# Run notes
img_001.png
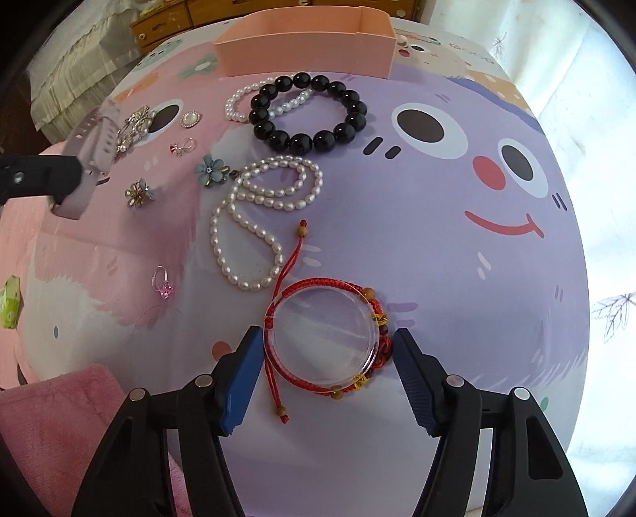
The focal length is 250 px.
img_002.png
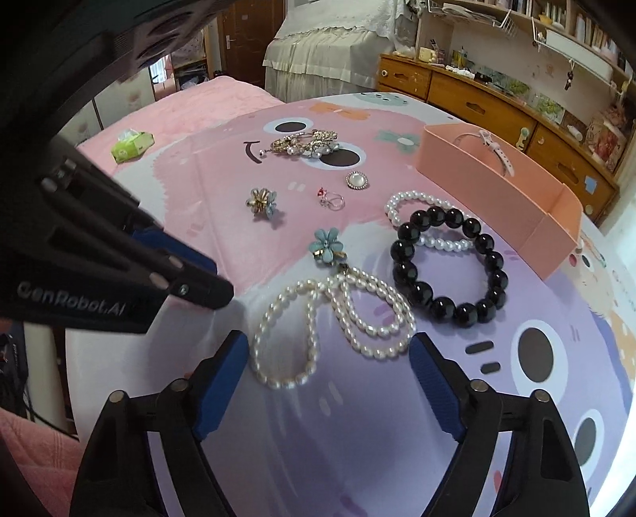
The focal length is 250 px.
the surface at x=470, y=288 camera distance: 0.14 m
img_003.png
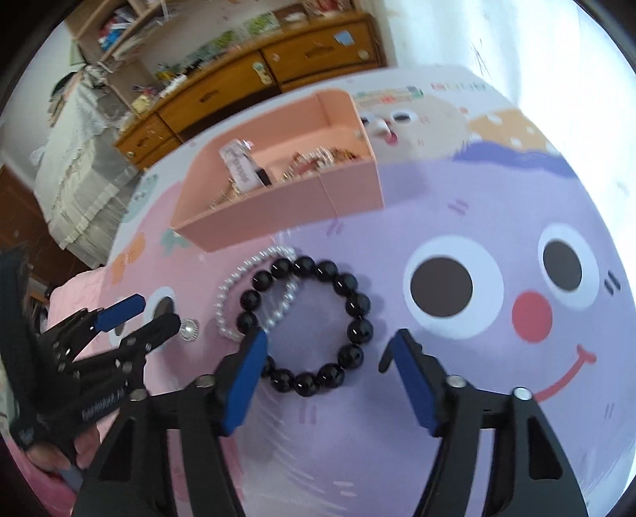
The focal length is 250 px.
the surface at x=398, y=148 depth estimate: 0.20 m
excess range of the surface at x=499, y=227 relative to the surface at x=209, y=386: 0.07 m
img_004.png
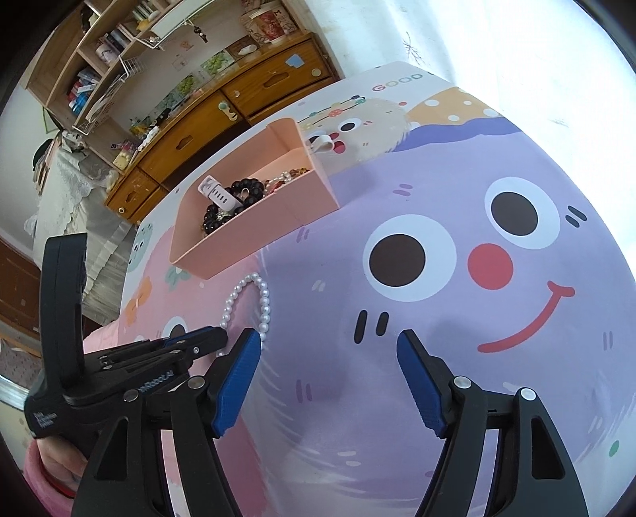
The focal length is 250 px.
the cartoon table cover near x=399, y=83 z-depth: 0.26 m
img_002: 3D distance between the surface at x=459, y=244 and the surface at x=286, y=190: 0.15 m
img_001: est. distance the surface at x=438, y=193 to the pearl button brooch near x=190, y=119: 0.22 m
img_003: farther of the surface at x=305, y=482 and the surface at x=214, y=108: The surface at x=214, y=108
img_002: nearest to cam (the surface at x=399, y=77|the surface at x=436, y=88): The surface at x=436, y=88
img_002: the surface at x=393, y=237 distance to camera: 0.17 m
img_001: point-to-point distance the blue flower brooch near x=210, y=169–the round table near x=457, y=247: 0.17 m
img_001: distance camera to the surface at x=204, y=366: 0.12 m
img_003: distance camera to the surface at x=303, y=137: 0.24 m
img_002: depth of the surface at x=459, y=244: 0.16 m
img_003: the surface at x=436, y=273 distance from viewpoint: 0.14 m
